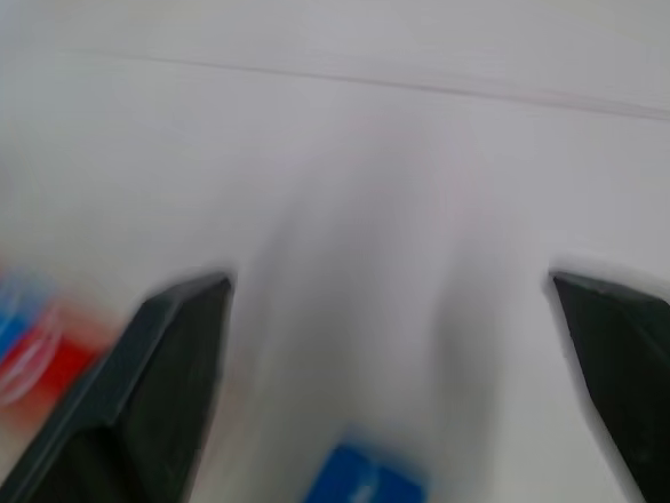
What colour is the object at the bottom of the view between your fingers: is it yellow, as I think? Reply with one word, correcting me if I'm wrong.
Blue

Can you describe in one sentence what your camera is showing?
A blurry view from my wrist camera shows two dark gripper fingers over a pale surface, with a blue object near the bottom and a red and blue item at the left edge.

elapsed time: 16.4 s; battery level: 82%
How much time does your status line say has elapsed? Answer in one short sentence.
The elapsed time is 16.4 s.

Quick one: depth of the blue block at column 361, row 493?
Depth: 4.7 in.

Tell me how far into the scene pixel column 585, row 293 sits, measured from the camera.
About 3.2 in.

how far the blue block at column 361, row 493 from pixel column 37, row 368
The distance is about 4.5 in.

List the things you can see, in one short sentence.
I can see two dark gripper fingers, a blue object, a red and blue item, and a whitish surface with a thin line across it.

